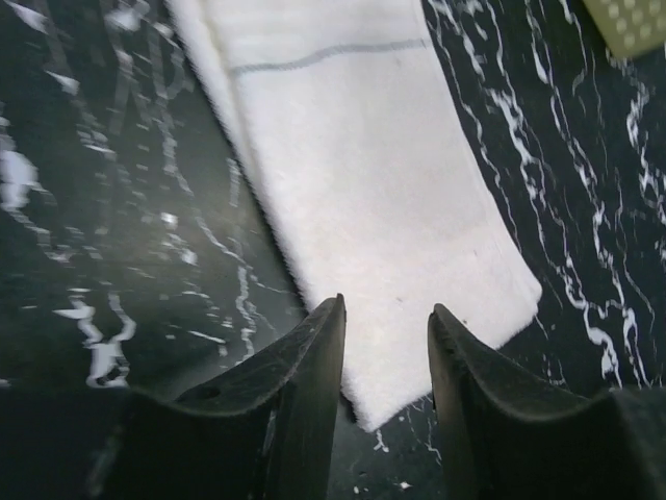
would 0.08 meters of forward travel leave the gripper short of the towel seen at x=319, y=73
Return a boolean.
true
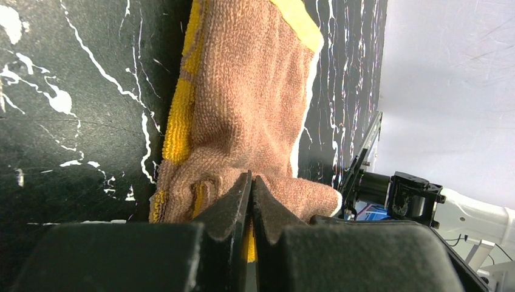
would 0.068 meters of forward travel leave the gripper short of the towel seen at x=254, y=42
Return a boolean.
false
